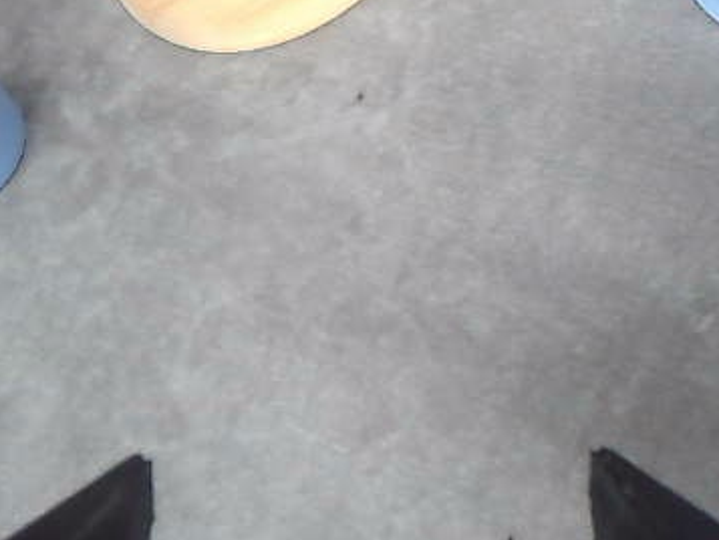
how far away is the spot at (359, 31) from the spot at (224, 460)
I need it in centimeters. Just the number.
16.6
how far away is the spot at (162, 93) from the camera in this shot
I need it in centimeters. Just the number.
36.8
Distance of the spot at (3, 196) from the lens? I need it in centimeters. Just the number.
37.9
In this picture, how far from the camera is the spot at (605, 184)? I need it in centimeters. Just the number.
29.6
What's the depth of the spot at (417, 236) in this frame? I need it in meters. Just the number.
0.312
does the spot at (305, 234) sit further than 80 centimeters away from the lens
no
